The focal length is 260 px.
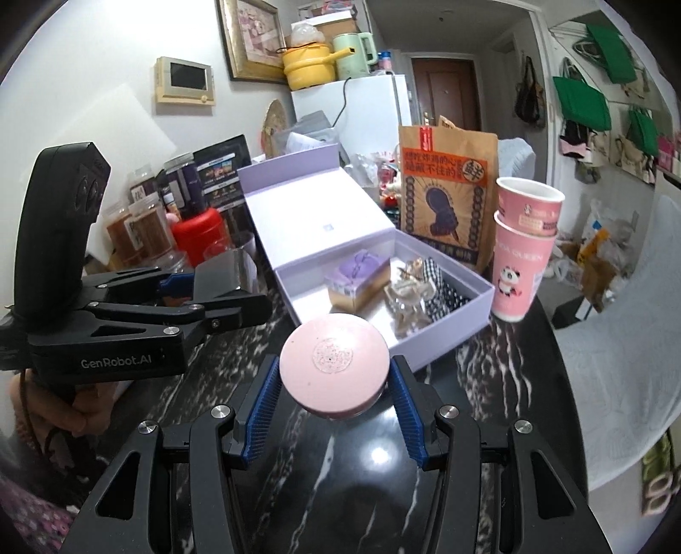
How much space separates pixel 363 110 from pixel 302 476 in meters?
1.185

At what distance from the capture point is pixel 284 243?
418mm

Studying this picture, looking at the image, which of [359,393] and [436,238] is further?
[436,238]

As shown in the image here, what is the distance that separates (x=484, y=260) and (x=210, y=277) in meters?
0.379

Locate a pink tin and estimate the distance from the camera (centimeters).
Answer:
(334, 368), 10.8 centimeters

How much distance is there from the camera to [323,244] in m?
0.416

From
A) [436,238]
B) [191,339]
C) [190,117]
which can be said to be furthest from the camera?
[190,117]

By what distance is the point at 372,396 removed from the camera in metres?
0.100

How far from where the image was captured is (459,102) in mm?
2735

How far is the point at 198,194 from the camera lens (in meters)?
0.397

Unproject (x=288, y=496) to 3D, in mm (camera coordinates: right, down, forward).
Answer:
(-42, 185, 180)

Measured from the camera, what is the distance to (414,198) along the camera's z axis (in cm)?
39.4

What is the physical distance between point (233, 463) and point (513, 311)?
1.136 feet

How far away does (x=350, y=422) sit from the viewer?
0.781 feet

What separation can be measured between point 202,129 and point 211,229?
0.464 metres

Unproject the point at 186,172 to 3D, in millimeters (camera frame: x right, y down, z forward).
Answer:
(-256, -203, 366)

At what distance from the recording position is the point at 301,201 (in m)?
0.474
